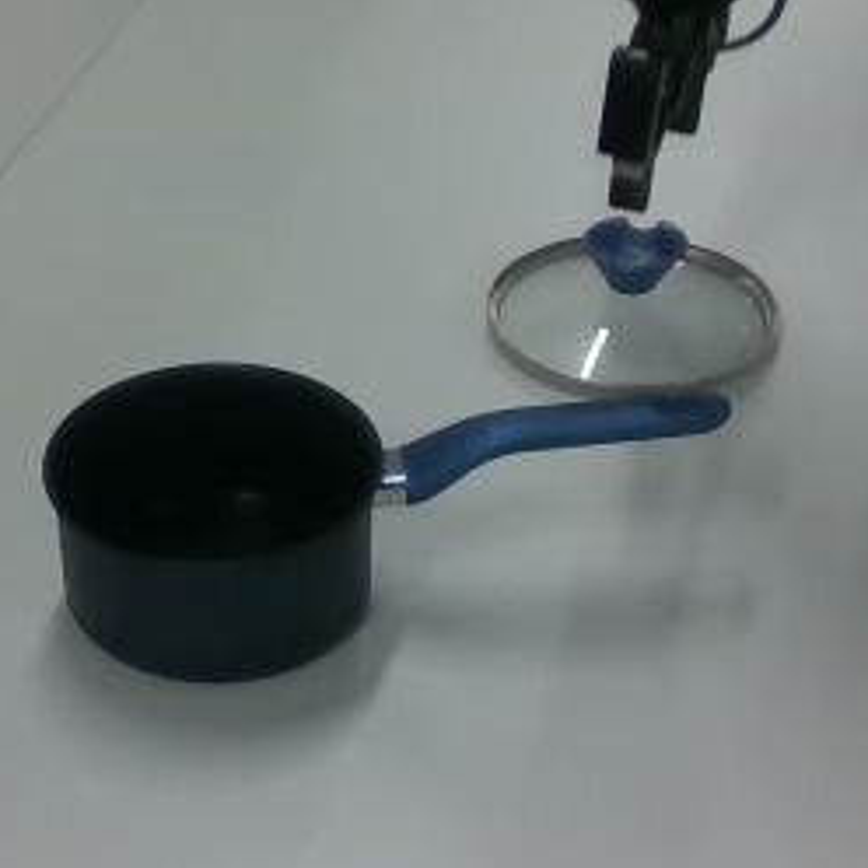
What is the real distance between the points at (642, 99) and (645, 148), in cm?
2.7
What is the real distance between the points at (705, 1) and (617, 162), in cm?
9.8
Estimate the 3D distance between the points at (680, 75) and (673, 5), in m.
0.044
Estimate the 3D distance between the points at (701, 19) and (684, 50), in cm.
3.0
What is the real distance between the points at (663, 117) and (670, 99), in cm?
1.0
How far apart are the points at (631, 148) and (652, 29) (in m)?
0.063
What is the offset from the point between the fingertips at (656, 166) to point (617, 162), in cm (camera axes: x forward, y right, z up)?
-5.6, -3.5, -0.5
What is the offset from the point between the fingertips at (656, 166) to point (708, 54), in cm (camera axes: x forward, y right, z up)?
-2.7, 2.3, 5.9
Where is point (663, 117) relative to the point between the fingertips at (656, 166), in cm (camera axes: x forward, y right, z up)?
-7.2, -1.4, 1.7
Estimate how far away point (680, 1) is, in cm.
111.0
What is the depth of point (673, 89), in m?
1.142
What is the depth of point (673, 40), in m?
1.124
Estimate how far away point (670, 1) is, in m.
1.112
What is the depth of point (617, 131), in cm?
115.2
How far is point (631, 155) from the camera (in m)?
1.133
